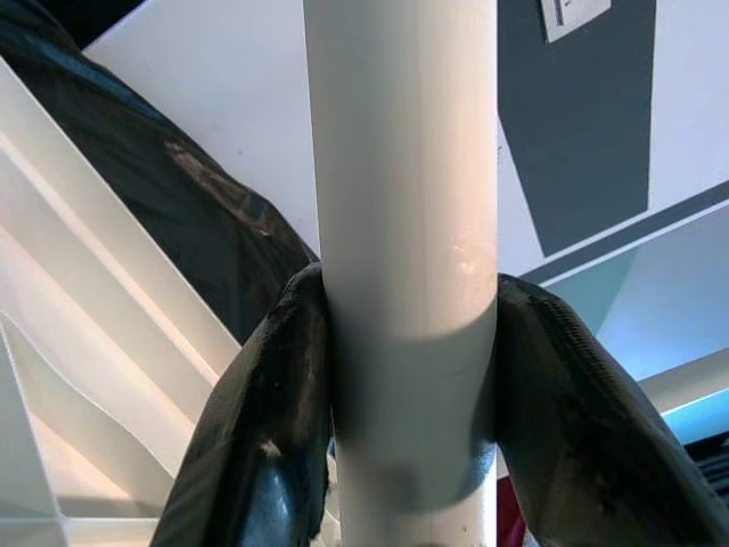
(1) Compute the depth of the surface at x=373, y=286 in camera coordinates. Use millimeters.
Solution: 73 millimeters
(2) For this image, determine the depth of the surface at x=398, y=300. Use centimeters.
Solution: 7.2 centimeters
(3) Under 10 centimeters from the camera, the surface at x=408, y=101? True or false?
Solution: True
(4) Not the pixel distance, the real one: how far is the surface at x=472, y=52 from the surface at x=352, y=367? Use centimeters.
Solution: 5.3 centimeters
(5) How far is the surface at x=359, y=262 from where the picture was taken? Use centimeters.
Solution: 7.3 centimeters
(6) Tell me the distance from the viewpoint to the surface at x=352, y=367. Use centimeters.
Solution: 7.8 centimeters
